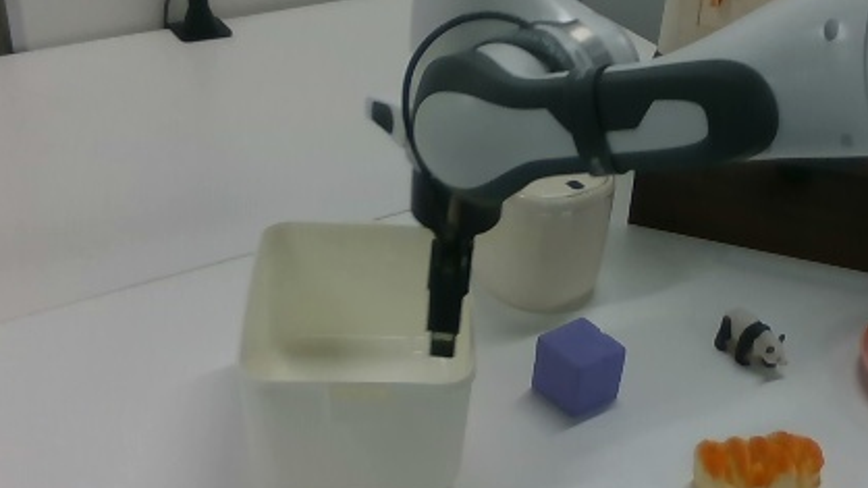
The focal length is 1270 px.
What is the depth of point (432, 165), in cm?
81.7
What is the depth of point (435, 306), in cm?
99.4
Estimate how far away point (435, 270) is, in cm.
98.1
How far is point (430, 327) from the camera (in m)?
1.004
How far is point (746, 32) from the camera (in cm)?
71.2
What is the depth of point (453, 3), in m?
0.870
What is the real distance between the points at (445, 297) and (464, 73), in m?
0.243
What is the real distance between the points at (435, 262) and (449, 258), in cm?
2.9
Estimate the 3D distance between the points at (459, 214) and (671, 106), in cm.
30.1
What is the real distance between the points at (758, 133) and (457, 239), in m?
0.349
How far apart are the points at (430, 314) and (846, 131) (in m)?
0.406
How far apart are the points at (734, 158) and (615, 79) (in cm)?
8.3
